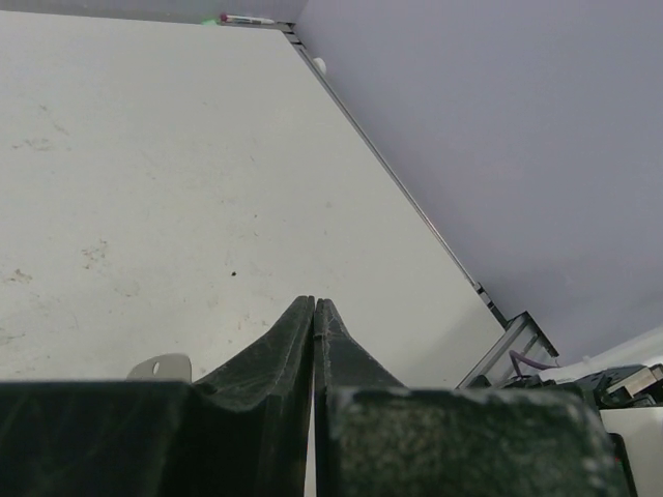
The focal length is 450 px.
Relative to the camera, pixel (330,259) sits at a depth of 62.2 centimetres.
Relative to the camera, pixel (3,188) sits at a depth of 43.6 centimetres.
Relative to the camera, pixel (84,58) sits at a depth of 57.8 centimetres.
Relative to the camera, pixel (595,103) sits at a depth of 64.0 centimetres.
